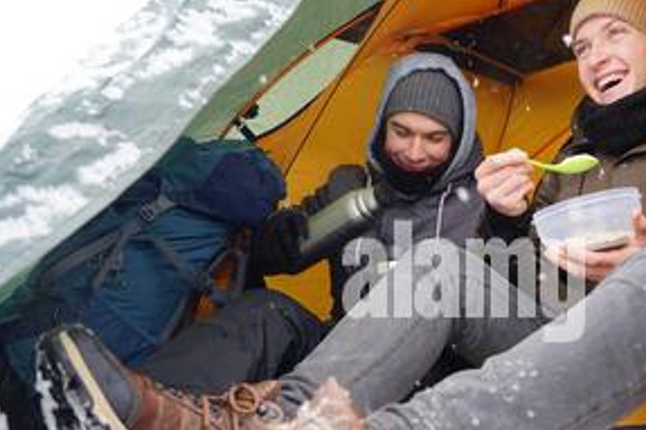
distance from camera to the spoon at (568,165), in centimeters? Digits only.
193.7

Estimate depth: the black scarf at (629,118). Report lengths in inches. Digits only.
79.8

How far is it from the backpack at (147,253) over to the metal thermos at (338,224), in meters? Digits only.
0.392

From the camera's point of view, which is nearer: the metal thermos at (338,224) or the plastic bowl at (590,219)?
plastic bowl

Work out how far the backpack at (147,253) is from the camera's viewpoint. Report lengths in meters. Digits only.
1.981

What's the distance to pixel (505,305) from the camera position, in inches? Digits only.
72.5

